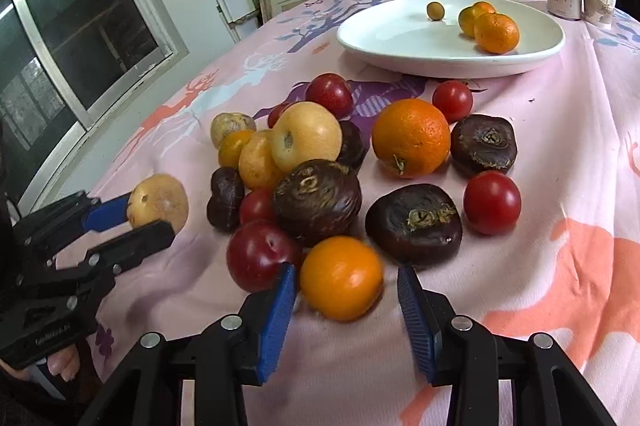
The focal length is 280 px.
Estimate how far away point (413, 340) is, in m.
0.089
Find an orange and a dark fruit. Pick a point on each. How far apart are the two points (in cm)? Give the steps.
Orange: pixel (342, 271), depth ≈ 10.9 cm
Dark fruit: pixel (414, 221), depth ≈ 12.8 cm
Gap in the image plane ≈ 3.7 cm
Depth gap = 12.8 - 10.9 = 1.9 cm
Total distance = sqrt(gap in the image plane^2 + depth gap^2) = sqrt(3.7^2 + 1.9^2) = 4.2 cm
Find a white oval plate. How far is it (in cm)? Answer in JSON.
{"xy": [393, 35], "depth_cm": 30.9}
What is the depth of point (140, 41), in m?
0.954
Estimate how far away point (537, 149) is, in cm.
15.5
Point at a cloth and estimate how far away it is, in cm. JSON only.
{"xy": [350, 404], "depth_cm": 9.1}
